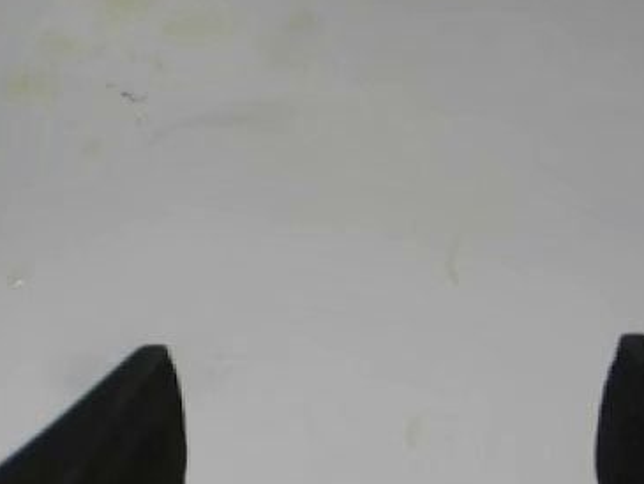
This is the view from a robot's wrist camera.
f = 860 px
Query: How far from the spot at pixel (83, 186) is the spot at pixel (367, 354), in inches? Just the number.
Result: 6.2
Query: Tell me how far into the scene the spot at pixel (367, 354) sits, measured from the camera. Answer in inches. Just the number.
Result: 14.2
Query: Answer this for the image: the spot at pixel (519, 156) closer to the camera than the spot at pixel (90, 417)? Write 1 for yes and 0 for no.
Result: 0
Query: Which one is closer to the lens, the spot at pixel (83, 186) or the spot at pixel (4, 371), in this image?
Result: spot at pixel (4, 371)
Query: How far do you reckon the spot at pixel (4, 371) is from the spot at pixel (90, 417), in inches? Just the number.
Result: 11.0
